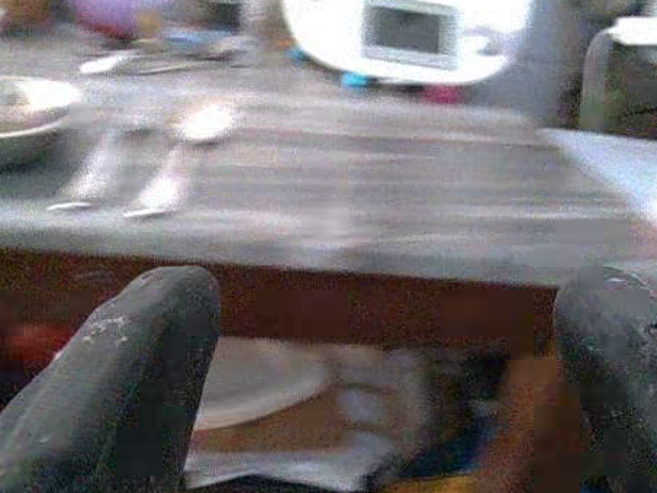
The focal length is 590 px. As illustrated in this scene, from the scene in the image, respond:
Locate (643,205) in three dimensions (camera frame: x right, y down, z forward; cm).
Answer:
(25.1, -3.3, 46.1)

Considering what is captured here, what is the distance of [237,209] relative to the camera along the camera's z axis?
1.158 feet

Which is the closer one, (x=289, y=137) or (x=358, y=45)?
(x=289, y=137)

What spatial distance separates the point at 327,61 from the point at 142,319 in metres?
0.648

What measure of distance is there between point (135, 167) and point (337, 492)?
0.578m

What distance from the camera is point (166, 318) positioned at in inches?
3.03

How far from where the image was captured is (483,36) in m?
0.702

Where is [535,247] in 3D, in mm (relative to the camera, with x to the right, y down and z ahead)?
(128, 0, 359)

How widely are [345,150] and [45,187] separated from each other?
0.224 metres

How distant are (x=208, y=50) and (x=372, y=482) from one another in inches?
24.22

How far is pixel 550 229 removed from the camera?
385mm

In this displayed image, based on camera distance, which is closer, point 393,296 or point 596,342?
point 596,342

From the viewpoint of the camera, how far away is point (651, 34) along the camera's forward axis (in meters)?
0.731

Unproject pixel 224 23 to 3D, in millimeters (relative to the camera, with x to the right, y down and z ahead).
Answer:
(-146, -310, 839)

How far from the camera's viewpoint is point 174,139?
44.2cm

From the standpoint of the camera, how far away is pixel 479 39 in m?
0.700

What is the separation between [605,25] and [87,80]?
2.241ft

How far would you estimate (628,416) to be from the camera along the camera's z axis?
71 mm

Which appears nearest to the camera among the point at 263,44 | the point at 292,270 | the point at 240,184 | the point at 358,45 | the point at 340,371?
the point at 292,270

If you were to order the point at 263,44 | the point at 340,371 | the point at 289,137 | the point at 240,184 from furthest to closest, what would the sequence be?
1. the point at 340,371
2. the point at 263,44
3. the point at 289,137
4. the point at 240,184

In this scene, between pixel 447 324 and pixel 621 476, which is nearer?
pixel 621 476

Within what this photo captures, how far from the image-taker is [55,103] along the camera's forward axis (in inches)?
16.58

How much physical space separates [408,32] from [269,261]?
45.8 centimetres
